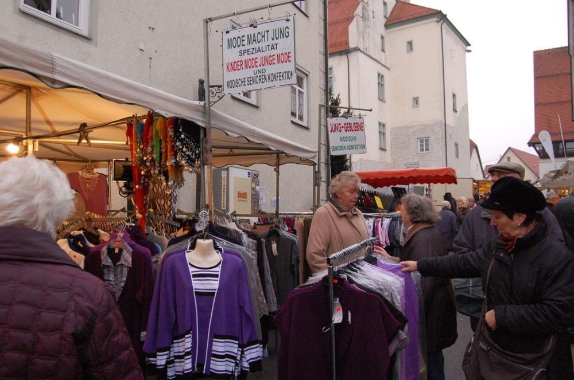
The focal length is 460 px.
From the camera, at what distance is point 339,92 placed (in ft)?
85.8

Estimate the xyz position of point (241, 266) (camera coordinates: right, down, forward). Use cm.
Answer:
(-35, 60, 358)

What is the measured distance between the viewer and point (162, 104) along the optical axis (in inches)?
153

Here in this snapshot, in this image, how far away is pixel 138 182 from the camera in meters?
4.98

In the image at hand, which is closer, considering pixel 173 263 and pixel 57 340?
pixel 57 340

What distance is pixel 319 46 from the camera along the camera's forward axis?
14.3 meters

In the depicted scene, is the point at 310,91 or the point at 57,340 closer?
the point at 57,340

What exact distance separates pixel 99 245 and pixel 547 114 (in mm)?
44343

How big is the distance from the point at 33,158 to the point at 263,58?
358 cm

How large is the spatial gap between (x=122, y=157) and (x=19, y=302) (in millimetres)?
5818

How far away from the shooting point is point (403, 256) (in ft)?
12.8

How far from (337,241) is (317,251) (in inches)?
9.6

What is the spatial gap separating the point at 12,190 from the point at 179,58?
7.45m

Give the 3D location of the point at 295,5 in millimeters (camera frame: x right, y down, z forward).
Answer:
(247, -5137, 12859)

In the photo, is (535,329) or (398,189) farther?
(398,189)

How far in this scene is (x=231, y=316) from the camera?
3.51 meters

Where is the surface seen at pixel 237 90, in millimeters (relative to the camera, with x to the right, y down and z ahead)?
(-552, -1103, 5141)

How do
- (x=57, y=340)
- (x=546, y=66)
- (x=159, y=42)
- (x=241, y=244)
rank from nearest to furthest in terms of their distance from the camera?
(x=57, y=340)
(x=241, y=244)
(x=159, y=42)
(x=546, y=66)

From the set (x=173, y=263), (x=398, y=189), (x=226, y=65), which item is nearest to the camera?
(x=173, y=263)

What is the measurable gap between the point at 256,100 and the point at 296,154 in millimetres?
5620

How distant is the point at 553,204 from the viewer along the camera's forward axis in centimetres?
759

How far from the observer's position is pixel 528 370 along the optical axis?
2436 mm

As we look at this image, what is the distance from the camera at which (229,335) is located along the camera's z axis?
3490 mm
